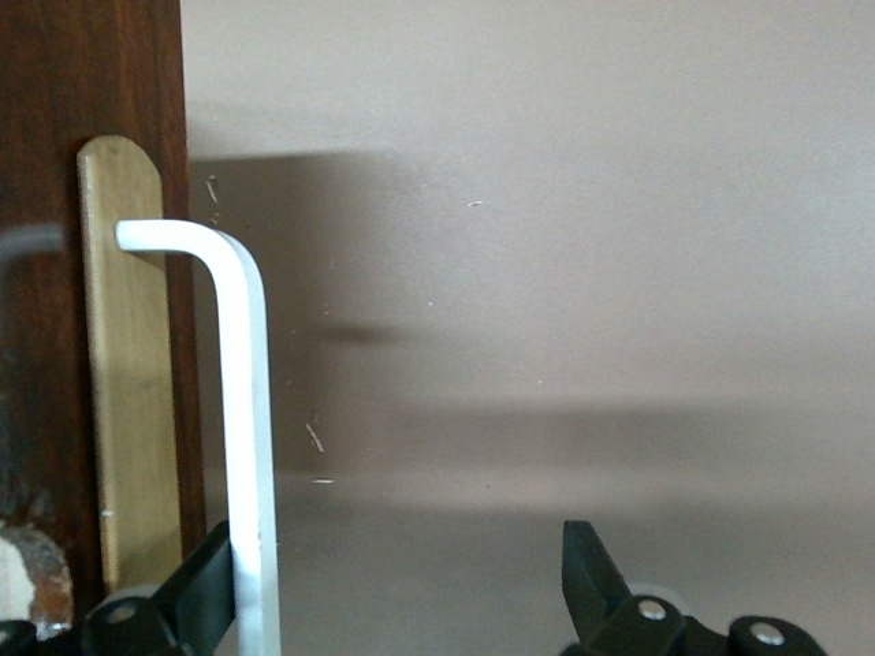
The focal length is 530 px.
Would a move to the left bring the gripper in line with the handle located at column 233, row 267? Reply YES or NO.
YES.
